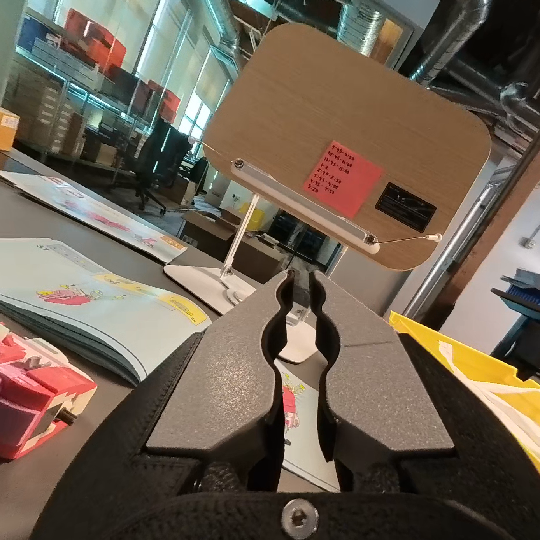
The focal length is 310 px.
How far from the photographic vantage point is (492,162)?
142.15 inches

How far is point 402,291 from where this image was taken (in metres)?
3.997

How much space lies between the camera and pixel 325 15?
3.878 m

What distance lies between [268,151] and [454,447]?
422 mm

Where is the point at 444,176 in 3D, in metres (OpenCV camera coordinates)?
(0.230, -0.118, 0.398)

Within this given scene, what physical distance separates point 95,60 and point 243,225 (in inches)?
161.20

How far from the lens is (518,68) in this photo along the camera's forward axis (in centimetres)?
258.1

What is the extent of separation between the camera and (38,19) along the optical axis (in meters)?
3.175

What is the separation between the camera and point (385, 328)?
0.093 meters

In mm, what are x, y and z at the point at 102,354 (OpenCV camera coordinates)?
(-111, 59, 221)

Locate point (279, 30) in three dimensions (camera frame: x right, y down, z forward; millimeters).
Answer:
(19, -318, 463)

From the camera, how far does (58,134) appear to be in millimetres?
3518

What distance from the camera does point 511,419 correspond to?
0.260m

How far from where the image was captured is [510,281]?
2.115 meters

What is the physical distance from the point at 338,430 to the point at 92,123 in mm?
4841

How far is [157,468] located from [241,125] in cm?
44.6

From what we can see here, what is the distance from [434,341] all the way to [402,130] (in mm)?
284
